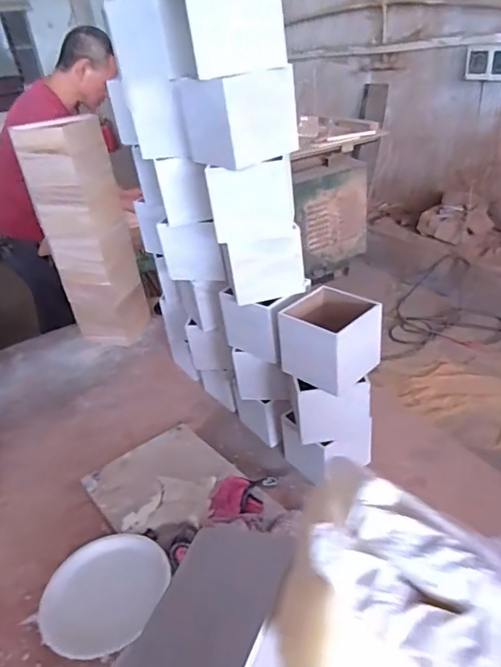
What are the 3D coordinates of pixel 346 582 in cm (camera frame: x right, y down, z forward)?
(4.0, 10.5, 20.3)

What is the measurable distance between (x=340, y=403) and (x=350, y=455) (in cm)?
12.8

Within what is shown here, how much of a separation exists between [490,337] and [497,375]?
325 millimetres

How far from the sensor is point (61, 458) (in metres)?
0.964

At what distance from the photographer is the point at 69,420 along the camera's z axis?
1.085 meters

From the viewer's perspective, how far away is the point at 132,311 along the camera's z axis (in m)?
1.335

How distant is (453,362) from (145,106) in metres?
1.911

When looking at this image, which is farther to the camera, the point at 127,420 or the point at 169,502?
the point at 127,420

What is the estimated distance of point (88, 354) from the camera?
1290 millimetres

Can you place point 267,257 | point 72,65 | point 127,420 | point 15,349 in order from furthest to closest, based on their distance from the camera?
point 72,65
point 15,349
point 127,420
point 267,257

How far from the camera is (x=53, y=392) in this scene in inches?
46.57

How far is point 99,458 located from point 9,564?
237mm

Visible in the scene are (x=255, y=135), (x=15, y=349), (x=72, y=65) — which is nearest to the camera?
(x=255, y=135)

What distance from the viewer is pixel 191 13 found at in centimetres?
57.1

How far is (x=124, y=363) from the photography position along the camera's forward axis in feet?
4.100

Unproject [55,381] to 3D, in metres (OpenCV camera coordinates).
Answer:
(-0.493, 0.121, 1.222)

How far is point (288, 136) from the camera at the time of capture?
0.665 m

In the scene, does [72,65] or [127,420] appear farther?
[72,65]

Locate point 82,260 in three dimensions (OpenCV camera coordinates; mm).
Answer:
(-421, -183, 1209)

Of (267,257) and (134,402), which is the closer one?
(267,257)

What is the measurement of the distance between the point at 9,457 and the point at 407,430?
2.566 feet

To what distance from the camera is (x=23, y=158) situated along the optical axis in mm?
1114

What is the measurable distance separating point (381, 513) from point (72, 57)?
1934 mm
